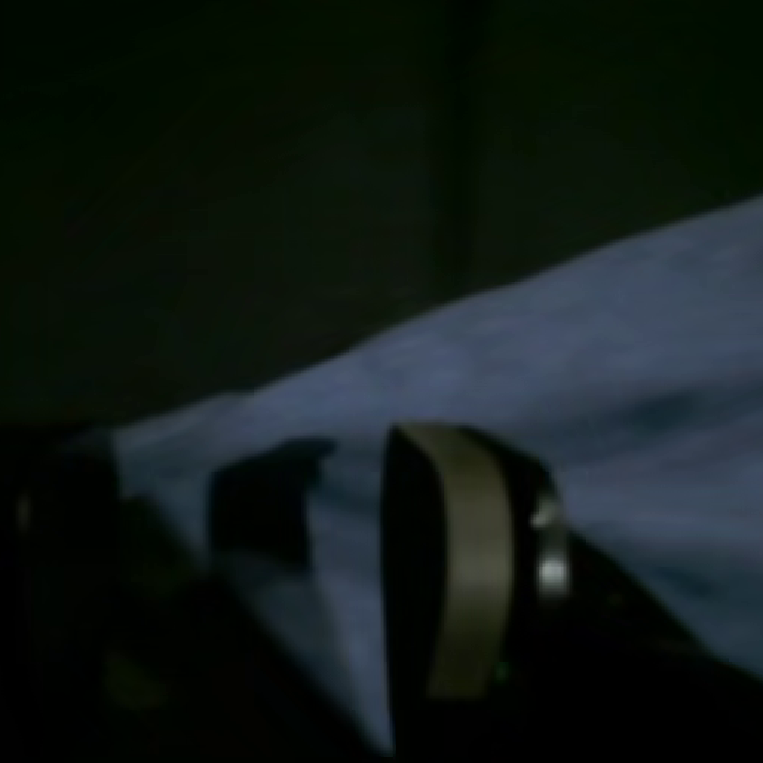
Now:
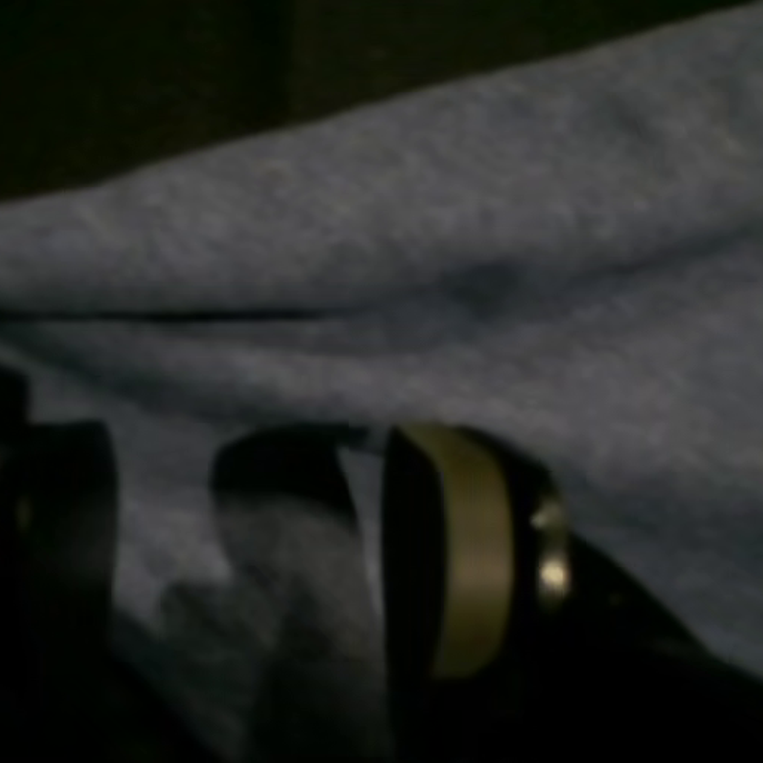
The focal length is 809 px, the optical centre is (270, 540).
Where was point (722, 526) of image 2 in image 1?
out of view
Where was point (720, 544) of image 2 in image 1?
out of view
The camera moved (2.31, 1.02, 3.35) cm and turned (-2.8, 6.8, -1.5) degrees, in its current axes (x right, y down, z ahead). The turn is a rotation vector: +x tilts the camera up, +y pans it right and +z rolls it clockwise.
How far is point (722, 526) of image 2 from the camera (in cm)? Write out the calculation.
Match in image 1: out of view, so can't triangulate
Depth ≈ 12.6 cm
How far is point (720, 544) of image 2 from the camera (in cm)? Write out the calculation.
Match in image 1: out of view, so can't triangulate
Depth ≈ 12.8 cm
